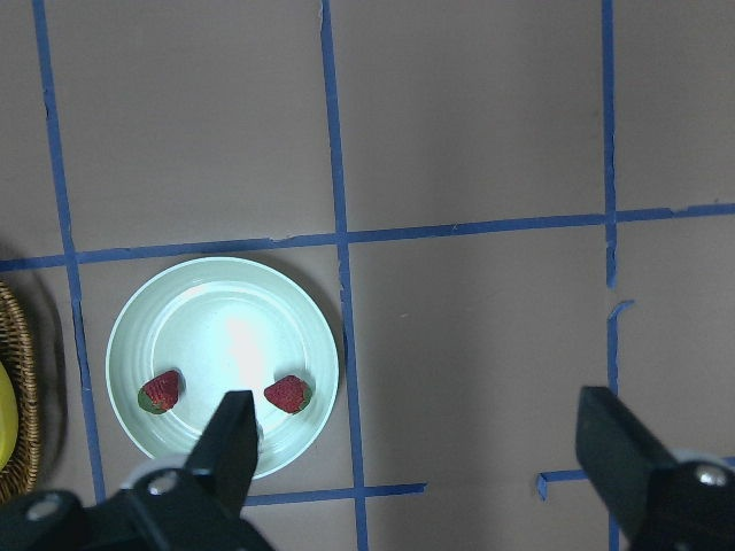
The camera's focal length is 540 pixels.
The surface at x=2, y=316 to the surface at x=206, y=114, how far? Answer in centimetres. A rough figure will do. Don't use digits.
twenty-four centimetres
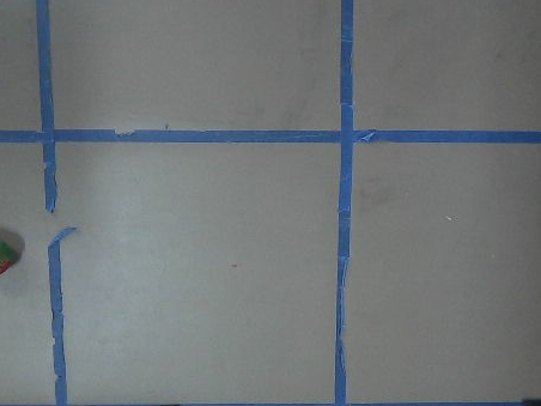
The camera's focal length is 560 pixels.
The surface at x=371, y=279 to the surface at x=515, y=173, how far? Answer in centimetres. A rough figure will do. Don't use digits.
fifteen centimetres
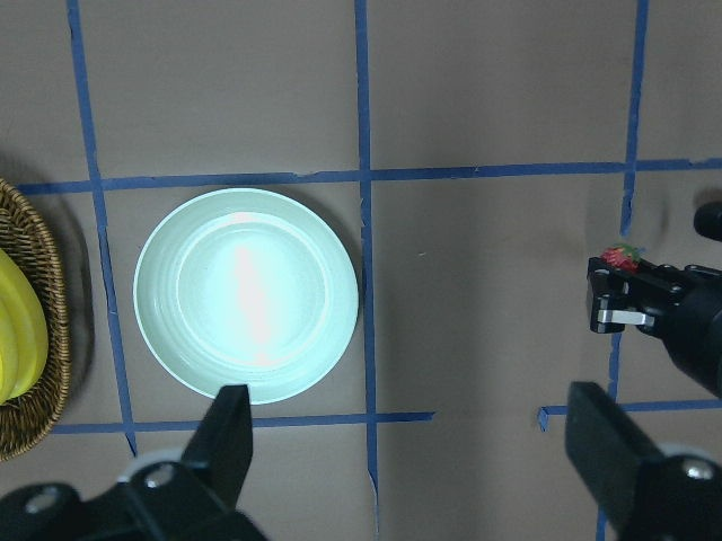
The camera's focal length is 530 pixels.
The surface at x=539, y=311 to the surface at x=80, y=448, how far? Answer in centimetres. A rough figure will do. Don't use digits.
forty-seven centimetres
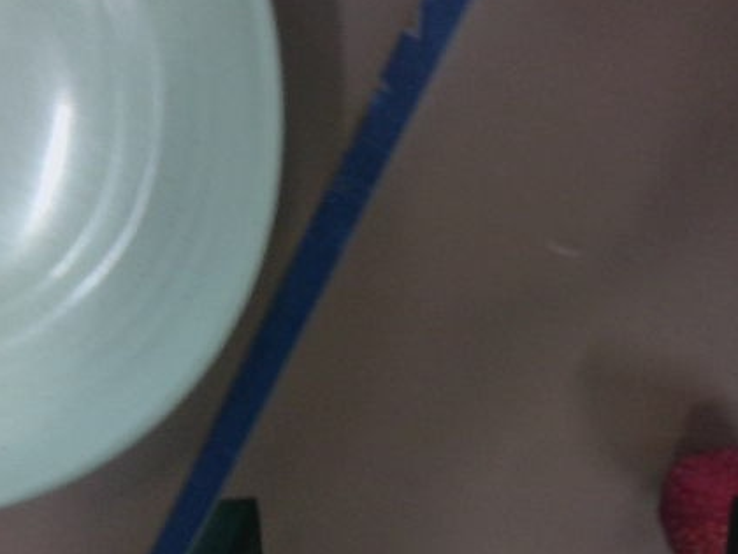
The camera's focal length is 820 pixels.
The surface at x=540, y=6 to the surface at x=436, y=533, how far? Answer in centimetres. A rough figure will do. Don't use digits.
thirteen centimetres
